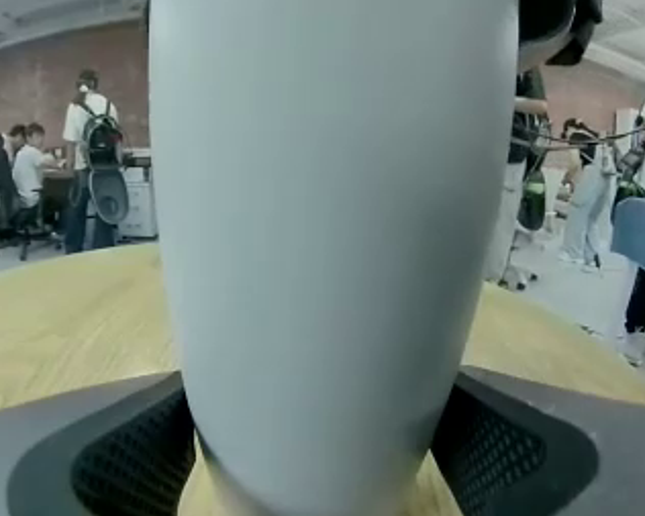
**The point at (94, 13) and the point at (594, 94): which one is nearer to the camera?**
Should be the point at (94, 13).

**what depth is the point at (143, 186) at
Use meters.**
The depth is 2.83m.

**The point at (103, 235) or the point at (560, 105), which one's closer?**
The point at (103, 235) is closer to the camera.

